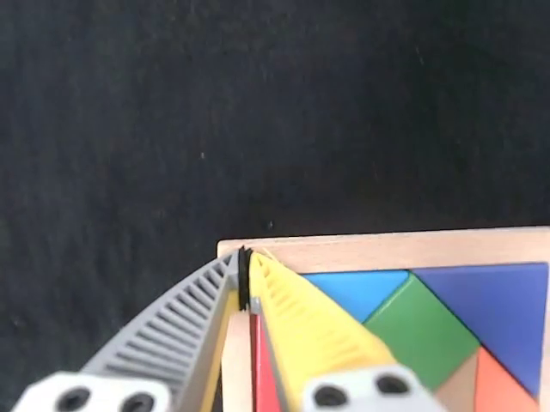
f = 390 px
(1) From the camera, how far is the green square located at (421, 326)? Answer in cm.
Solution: 12.3 cm
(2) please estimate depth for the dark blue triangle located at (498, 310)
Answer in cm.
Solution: 12.4 cm
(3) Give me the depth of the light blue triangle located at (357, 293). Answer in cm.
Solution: 12.3 cm
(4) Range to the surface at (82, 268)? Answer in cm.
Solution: 12.3 cm
